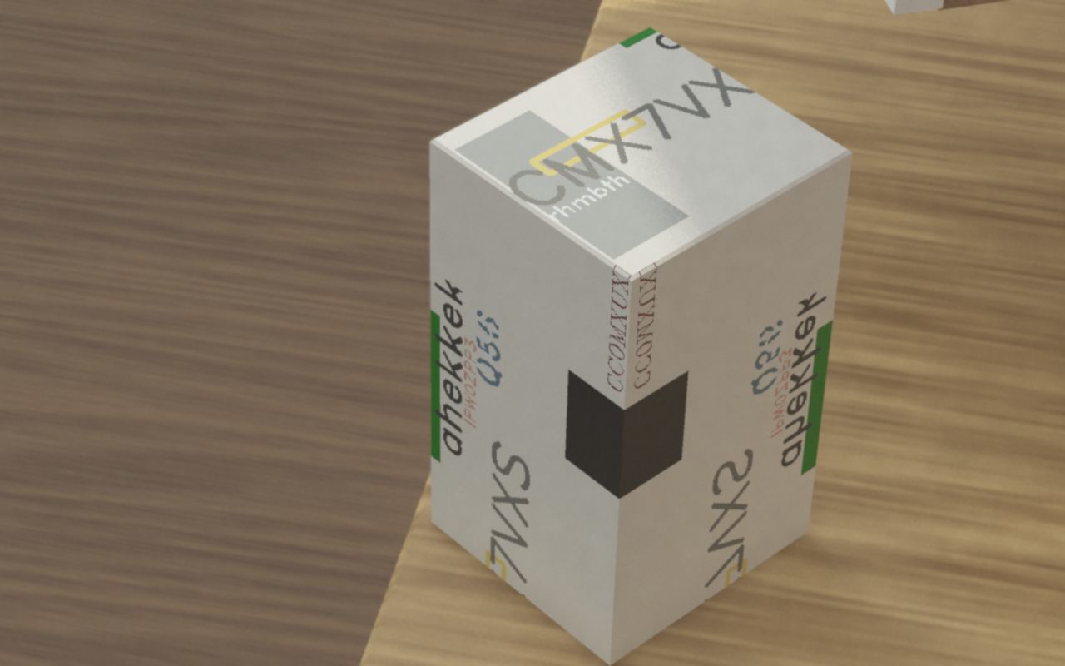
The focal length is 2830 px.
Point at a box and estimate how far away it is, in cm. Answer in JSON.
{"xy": [630, 335], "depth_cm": 63.2}
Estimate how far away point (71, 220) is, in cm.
203.0
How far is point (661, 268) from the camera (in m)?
0.627
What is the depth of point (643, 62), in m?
0.683
